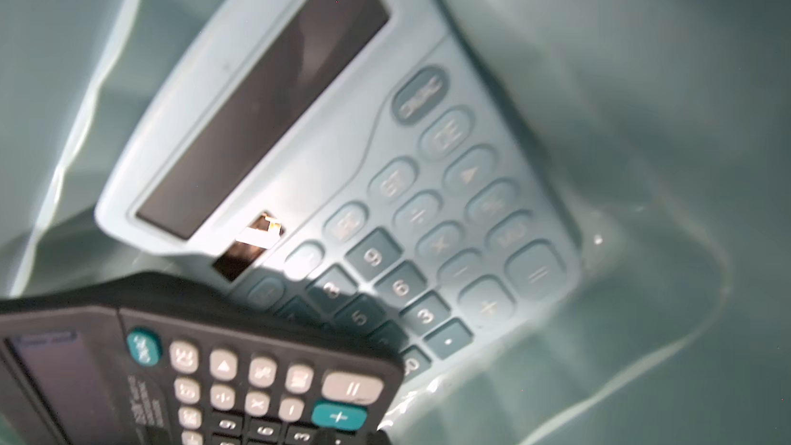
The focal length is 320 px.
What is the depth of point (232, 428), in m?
0.13
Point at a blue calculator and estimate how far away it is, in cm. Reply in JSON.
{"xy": [324, 171], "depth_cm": 10.6}
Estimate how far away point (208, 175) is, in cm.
10.3
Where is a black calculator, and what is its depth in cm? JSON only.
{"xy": [125, 369], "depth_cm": 11.3}
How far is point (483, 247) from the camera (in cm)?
12.0
